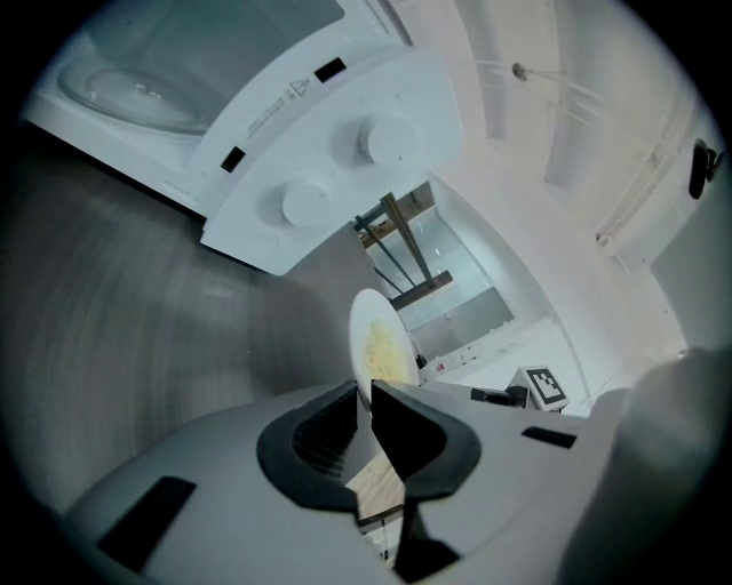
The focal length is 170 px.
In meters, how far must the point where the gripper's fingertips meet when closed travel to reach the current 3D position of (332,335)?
0.168

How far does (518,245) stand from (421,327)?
2.751 m

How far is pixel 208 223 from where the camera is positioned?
4.51 inches

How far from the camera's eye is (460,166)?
2.533 m

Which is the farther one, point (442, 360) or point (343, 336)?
point (442, 360)

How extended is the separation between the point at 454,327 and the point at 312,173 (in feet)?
13.965

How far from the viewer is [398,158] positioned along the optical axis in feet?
0.382

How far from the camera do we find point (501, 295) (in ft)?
11.234

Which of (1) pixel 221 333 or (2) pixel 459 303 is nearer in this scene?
(1) pixel 221 333

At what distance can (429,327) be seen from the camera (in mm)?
3997

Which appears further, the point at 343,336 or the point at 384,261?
the point at 384,261

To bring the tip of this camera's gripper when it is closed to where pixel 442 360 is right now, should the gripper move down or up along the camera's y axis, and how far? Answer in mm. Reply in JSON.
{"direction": "down", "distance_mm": 1173}

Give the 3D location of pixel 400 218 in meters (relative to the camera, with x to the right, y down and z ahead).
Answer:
(0.243, -0.524, 1.091)

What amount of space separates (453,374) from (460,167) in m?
3.638

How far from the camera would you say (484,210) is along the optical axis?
87.01 inches

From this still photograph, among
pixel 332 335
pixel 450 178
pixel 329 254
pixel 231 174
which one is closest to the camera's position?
pixel 231 174

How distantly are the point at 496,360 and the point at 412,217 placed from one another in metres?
4.143

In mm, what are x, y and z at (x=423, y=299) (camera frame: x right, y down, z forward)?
(1494, 78, 4253)

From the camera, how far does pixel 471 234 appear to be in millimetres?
3392

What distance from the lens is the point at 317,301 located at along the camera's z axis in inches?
11.01

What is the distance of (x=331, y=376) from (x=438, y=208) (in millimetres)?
5232

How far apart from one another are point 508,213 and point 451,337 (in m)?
2.771

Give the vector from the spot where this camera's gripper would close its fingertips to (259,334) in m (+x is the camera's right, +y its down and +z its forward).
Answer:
(-0.114, -0.016, 0.047)

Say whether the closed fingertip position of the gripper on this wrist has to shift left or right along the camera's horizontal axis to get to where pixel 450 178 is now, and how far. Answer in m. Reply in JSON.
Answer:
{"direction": "right", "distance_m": 1.537}

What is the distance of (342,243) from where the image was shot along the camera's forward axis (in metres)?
0.568

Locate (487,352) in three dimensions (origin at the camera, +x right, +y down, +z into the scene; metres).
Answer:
(2.255, 1.021, 2.714)

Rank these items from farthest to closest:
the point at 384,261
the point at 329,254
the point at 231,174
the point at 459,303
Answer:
the point at 384,261
the point at 459,303
the point at 329,254
the point at 231,174
